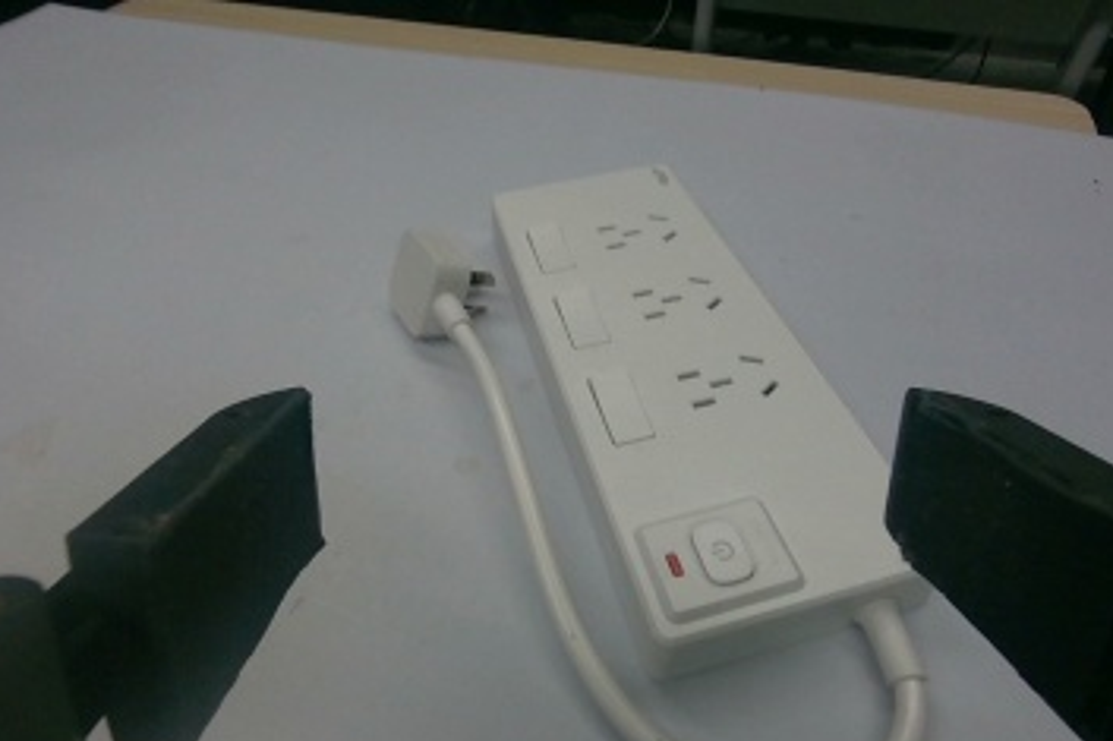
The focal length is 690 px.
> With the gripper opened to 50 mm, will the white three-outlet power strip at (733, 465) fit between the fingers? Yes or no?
No.
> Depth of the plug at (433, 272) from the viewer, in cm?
26.1 cm.
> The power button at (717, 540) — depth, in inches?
7.4 in.
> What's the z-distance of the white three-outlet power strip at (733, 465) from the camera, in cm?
20.7 cm.
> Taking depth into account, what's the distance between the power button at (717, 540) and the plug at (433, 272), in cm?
14.3 cm.
